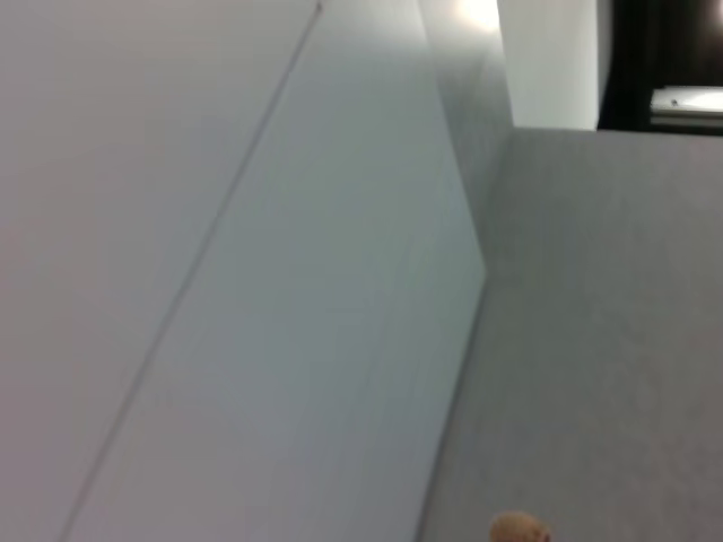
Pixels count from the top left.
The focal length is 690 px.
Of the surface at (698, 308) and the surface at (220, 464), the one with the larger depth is the surface at (698, 308).
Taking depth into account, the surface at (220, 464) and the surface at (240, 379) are 0.06 m apart.
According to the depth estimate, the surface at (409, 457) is 0.89 m from the camera.
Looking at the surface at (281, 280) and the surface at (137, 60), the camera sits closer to the surface at (137, 60).
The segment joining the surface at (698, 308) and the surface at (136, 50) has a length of 0.93 m.
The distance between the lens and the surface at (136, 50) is 0.39 m.
